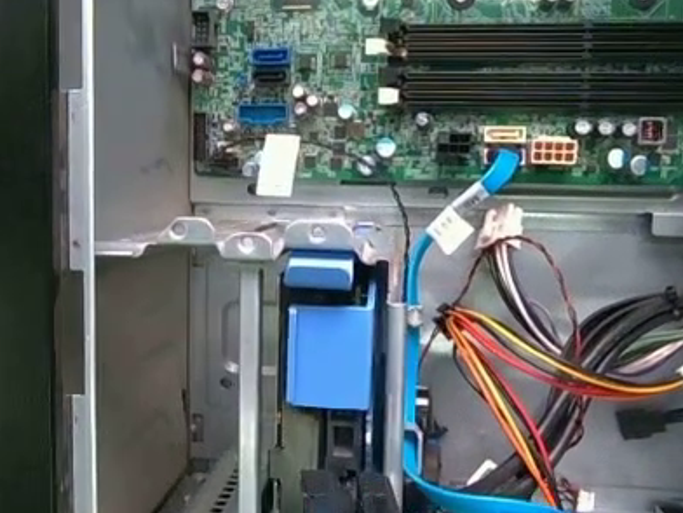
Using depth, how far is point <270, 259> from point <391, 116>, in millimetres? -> 150
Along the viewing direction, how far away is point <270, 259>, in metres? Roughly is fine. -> 0.17
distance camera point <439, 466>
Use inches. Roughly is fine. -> 13
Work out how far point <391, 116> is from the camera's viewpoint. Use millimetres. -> 304
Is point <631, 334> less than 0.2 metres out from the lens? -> nope
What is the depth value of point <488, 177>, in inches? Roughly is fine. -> 10
